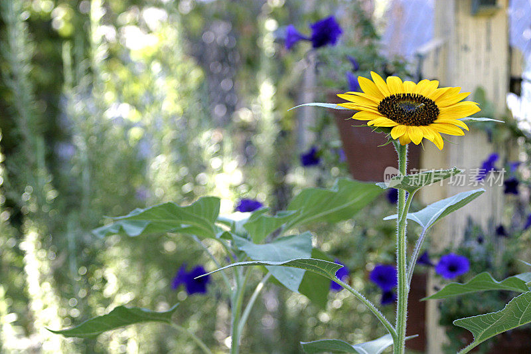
Is the hanging planter at (366, 145) at less than 90cm from the camera? Return a boolean.
=> false
Is the large green leaf at (297, 264) at less than 40cm from the camera? Return a boolean.
=> false
Is the dark brown flower center at (409, 109) at less than 30cm from the camera? Return a boolean.
=> false
Is the point at (478, 302) at less than 200cm from the camera? Return a boolean.
=> true
Is the yellow petal at (358, 107) at less than 160cm from the camera? Return a boolean.
=> true
Is the point at (16, 27) at less than 400cm from the camera? Return a boolean.
=> true
